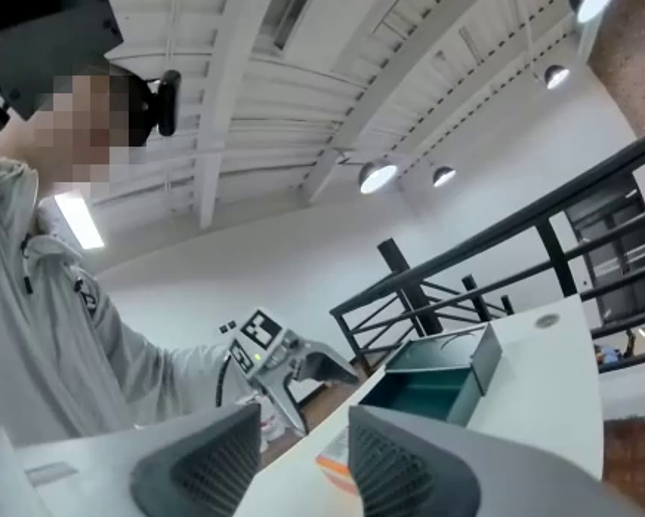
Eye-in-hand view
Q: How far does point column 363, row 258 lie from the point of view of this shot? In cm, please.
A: 357.7cm
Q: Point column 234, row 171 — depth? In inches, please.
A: 100.2in
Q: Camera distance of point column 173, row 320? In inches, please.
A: 82.1in
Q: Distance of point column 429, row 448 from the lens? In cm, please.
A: 5.4cm
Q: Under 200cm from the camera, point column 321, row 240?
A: no
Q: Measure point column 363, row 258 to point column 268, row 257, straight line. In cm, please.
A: 151.8cm
